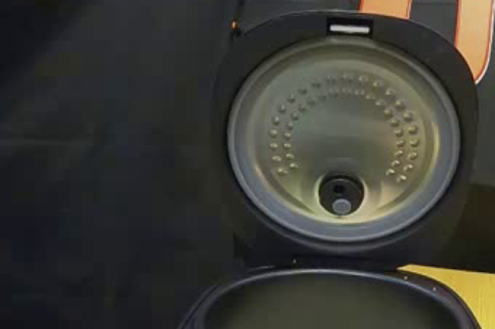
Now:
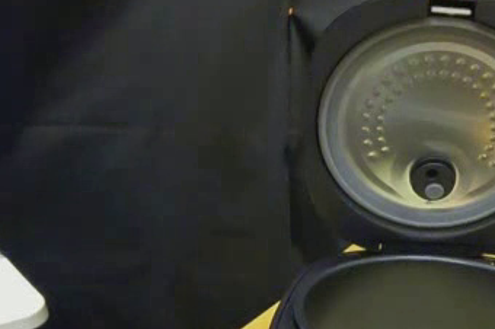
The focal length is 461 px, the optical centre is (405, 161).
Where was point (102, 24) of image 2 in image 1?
[48, 37]
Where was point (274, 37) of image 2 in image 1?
[217, 49]
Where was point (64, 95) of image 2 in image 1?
[12, 107]
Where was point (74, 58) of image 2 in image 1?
[22, 72]
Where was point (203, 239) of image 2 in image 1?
[146, 250]
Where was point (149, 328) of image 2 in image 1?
out of view
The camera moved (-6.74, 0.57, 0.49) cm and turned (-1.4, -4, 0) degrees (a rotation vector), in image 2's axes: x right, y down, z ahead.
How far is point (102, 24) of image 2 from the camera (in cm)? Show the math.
In image 1: (48, 37)
Lens distortion: too large to triangulate
Depth by eye ≈ 67.8 cm
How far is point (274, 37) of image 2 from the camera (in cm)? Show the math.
In image 1: (217, 49)
Lens distortion: too large to triangulate
Depth by eye ≈ 101.8 cm
